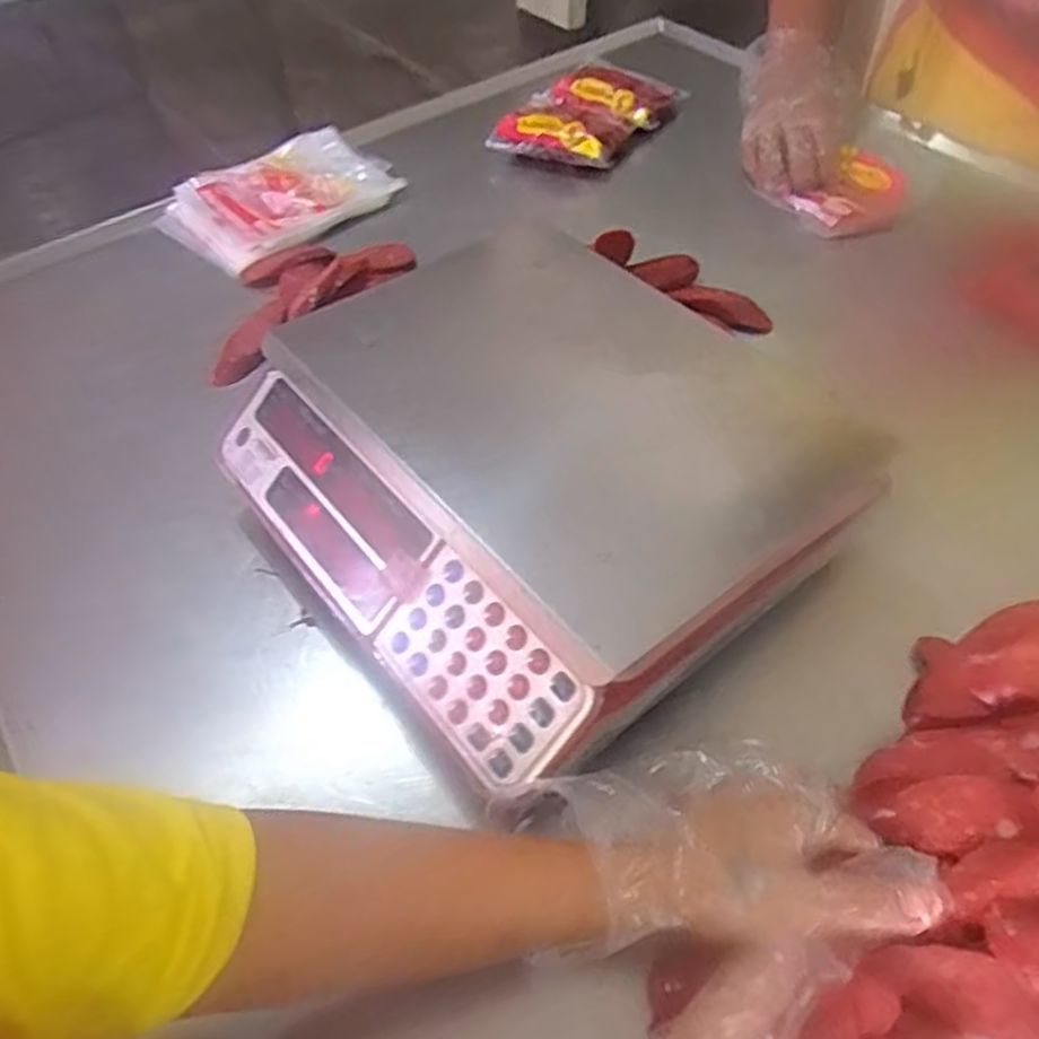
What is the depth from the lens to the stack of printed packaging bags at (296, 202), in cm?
86.4
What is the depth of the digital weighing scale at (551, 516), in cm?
52.5
